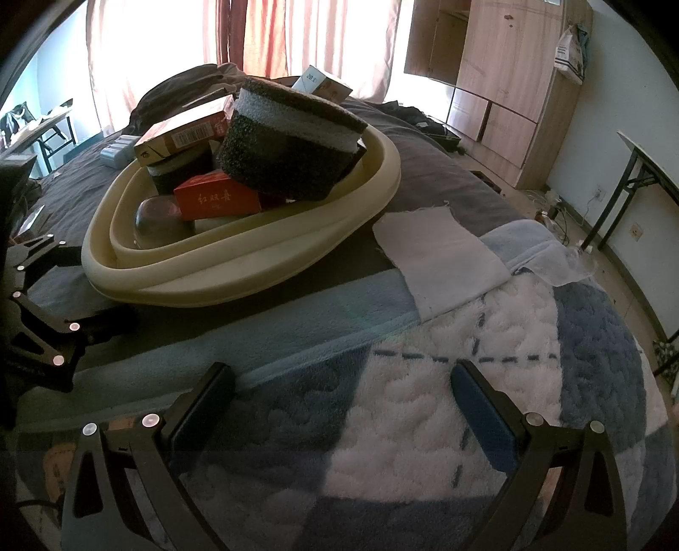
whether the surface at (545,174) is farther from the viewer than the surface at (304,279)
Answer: yes
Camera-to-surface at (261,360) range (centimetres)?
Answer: 11.7 centimeters from the camera.
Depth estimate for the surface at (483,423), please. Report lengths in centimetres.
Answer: 7.8 centimeters or so.
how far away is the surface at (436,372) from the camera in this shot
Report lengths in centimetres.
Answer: That's 11.2 centimeters.
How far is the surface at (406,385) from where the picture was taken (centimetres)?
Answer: Maybe 10.9 centimeters.
